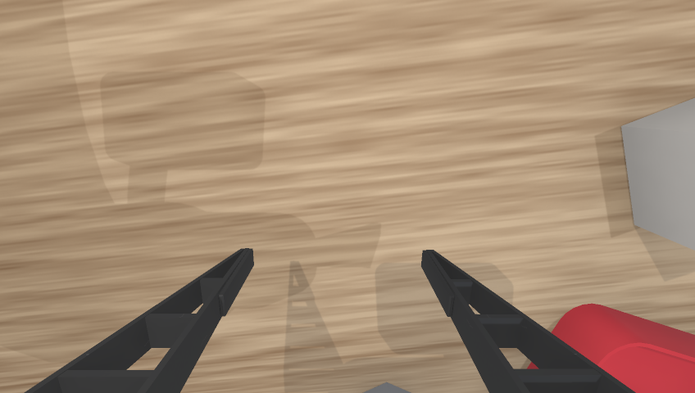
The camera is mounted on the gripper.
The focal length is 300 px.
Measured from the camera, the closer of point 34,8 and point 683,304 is point 34,8.
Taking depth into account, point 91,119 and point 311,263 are 0.141 meters apart.
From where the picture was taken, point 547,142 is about 0.162 meters away.
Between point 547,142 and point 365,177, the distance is 0.100 meters.
